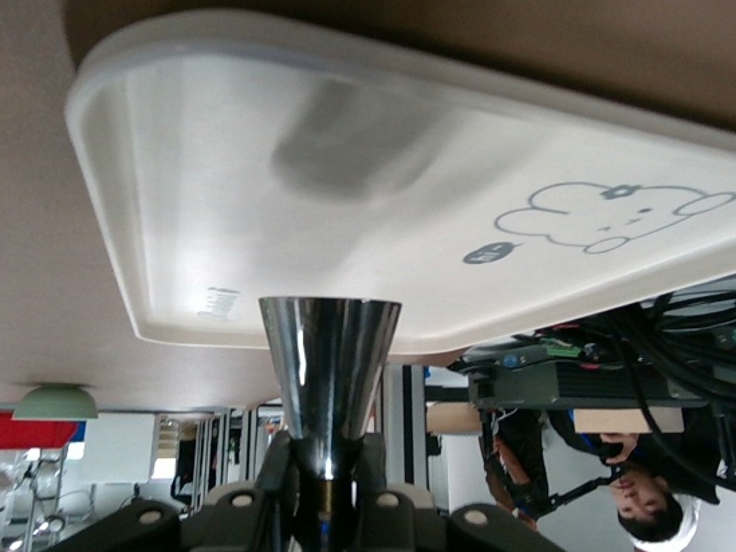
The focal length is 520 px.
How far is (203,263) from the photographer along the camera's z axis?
0.720 ft

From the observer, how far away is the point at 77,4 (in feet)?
0.29

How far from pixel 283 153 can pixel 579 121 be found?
70 millimetres

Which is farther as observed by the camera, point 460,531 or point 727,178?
point 727,178

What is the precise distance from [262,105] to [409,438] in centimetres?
45.0

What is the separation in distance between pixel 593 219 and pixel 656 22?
0.297ft

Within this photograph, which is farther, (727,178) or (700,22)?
(727,178)

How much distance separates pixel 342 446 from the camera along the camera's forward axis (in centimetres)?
13.3

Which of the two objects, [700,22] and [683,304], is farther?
[683,304]

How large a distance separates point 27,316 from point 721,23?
1.248ft

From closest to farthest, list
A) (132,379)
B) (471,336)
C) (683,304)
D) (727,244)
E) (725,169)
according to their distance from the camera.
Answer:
(725,169) → (727,244) → (683,304) → (471,336) → (132,379)

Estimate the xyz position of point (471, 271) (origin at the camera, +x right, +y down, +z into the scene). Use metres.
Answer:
(0.047, -0.002, 0.237)

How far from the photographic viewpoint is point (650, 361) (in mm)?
287

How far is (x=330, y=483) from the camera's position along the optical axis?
0.13 m

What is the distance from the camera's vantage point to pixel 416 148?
132mm

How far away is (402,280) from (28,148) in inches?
6.38

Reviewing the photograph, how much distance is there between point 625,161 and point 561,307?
5.97 inches

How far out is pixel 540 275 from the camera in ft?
0.80

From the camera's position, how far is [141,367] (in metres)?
0.61

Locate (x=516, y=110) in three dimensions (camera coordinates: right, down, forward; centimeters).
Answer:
(2.9, -3.2, 10.1)

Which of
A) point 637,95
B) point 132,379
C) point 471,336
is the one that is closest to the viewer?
point 637,95

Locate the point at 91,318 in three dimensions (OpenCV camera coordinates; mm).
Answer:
(-181, 28, 335)

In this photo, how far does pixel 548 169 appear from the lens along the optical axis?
0.474ft
